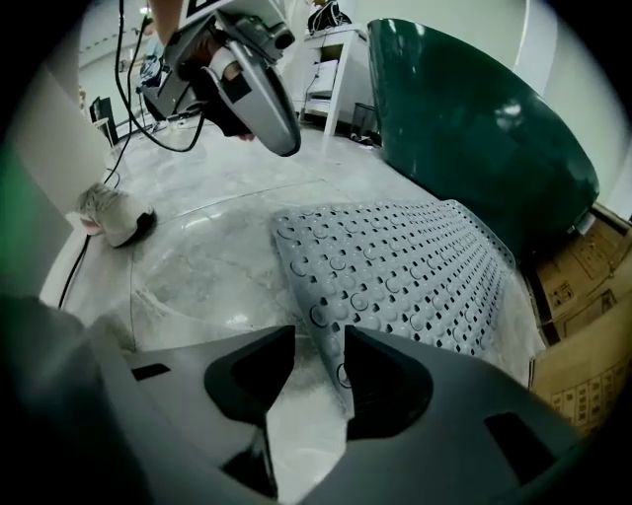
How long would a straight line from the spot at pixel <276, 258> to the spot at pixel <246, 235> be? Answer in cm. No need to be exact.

Roughly 6 cm

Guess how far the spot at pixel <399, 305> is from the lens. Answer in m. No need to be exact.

Roughly 0.16 m

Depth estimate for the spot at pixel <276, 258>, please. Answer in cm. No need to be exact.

Roughly 18 cm

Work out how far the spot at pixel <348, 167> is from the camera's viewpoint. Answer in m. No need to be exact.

Roughly 0.45 m

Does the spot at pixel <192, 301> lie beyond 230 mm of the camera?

No

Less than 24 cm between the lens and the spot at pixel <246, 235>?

Yes

